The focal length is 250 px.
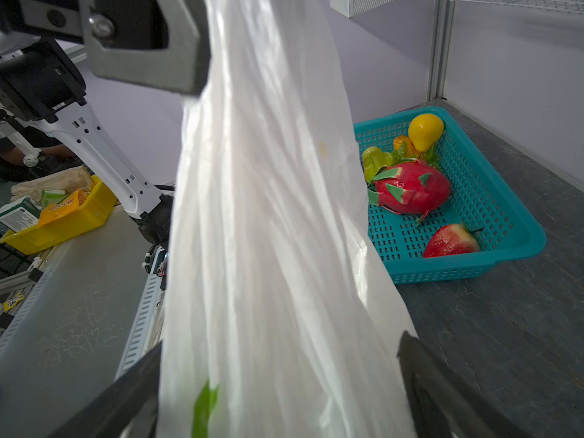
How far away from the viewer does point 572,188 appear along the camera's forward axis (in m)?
0.425

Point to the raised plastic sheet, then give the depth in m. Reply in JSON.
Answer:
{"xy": [268, 228], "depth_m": 0.060}

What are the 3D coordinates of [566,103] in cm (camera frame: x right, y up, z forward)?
(47.6, 18.8, 42.7)

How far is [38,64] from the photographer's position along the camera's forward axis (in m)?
0.305

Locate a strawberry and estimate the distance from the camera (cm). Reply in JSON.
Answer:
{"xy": [451, 240], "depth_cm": 37.2}

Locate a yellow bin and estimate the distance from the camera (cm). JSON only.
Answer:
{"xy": [58, 223], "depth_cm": 71.6}

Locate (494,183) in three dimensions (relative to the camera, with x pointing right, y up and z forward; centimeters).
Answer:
(28.3, 4.8, 34.7)

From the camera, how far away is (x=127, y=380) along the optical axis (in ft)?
0.219

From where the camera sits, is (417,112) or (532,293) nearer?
(532,293)

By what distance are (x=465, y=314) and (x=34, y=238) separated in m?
1.086

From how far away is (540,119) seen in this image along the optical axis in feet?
1.574

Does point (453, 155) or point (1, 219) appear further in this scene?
point (1, 219)

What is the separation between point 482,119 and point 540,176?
0.229 meters

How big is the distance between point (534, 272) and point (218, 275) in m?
0.476

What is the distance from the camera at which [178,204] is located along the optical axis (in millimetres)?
61

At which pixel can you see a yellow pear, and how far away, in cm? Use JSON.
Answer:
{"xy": [425, 128], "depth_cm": 46.4}

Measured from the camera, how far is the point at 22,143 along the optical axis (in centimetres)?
98.6

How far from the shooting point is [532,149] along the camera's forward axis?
0.509 meters

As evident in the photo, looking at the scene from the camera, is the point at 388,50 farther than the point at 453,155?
Yes

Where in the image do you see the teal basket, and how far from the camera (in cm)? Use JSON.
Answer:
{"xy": [502, 228], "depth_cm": 33.4}

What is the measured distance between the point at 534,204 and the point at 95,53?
1.945 ft

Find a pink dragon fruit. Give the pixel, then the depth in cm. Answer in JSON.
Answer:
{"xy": [412, 188], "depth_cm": 41.2}

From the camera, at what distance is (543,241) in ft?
0.920
